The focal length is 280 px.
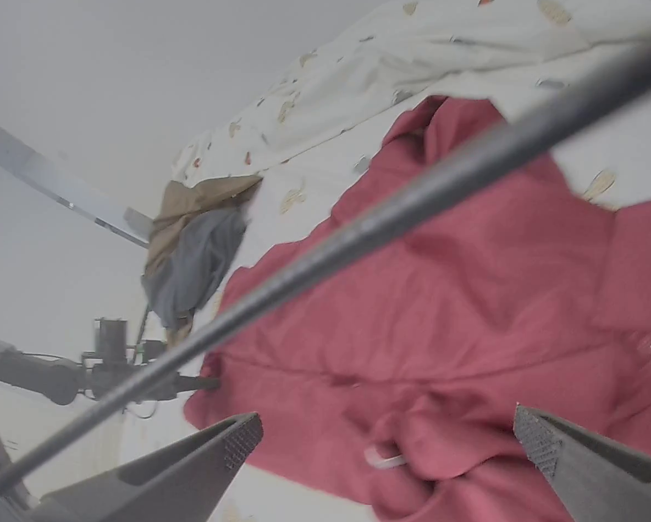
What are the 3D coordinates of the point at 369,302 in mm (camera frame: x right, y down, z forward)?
(45, 43, 293)

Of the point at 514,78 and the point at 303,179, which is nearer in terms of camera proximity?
the point at 514,78

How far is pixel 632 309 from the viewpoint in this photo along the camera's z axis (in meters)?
0.103

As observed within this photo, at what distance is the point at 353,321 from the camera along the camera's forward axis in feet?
0.970

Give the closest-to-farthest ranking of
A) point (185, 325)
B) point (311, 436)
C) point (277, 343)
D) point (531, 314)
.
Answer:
point (531, 314) → point (311, 436) → point (277, 343) → point (185, 325)

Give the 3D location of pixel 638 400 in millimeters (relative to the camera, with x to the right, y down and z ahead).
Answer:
(169, 78, 85)

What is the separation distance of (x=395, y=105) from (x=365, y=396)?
17.68 inches

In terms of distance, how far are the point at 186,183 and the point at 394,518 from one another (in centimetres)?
135.6

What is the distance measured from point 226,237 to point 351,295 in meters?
0.408

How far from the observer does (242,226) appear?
66.3 cm

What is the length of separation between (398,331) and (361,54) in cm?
46.5

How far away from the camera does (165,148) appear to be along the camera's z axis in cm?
141.2

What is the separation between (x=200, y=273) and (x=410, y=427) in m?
0.551

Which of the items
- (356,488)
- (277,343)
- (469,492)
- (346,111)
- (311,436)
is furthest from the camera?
(346,111)

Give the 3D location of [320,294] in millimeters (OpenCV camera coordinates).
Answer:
(-6, 41, 348)

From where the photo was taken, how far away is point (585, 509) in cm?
3.4

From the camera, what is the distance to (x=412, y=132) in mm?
293

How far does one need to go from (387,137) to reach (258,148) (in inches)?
24.13

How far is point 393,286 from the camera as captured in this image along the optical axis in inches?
10.95

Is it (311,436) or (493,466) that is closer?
(493,466)

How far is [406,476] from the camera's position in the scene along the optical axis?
0.164 meters

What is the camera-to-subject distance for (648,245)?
0.105 m

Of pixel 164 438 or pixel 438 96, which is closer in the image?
pixel 438 96
